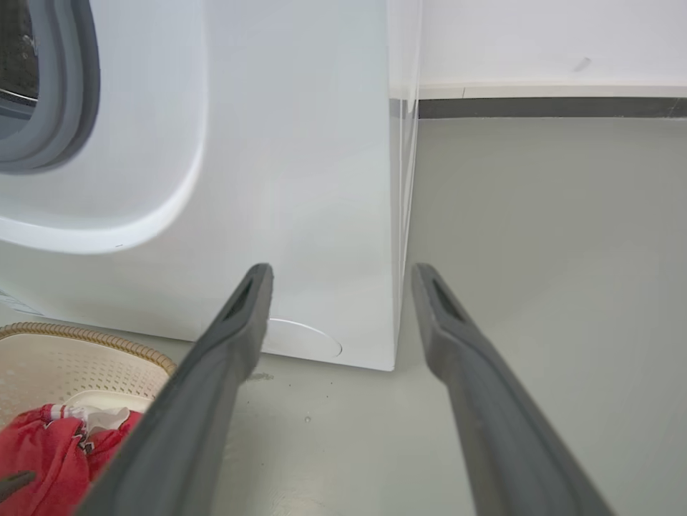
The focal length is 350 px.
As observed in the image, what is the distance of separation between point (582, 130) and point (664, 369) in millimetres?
490

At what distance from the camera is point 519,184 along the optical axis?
63.3cm

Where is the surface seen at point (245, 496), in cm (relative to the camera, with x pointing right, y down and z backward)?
(-11.0, 26.6, -38.6)

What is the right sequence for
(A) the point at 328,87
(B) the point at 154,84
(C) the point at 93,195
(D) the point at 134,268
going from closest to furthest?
(A) the point at 328,87 < (B) the point at 154,84 < (C) the point at 93,195 < (D) the point at 134,268

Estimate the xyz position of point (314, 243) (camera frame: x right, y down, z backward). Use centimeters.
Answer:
(-2.0, -1.1, -24.5)

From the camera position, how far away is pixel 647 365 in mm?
419

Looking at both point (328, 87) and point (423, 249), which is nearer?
point (328, 87)

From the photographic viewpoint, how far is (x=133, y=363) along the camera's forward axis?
365 mm

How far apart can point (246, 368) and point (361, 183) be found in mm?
131

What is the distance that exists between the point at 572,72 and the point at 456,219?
0.38m

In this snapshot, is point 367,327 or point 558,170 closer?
point 367,327

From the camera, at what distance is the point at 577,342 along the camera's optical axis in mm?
448

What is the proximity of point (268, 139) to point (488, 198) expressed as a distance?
0.54 meters

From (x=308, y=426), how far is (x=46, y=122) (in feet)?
1.27

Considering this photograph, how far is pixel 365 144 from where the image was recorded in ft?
0.56

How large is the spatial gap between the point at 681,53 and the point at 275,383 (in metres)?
0.88

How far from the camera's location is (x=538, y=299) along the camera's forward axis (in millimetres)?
493

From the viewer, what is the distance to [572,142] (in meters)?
0.68

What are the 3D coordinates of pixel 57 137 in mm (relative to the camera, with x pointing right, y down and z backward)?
(-195, -82, -228)

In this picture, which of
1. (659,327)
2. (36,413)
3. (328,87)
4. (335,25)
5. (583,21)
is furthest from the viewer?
(583,21)

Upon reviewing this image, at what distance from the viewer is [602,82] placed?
66.1cm

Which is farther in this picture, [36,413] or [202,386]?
[36,413]

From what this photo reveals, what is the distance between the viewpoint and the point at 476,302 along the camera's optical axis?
0.50 m
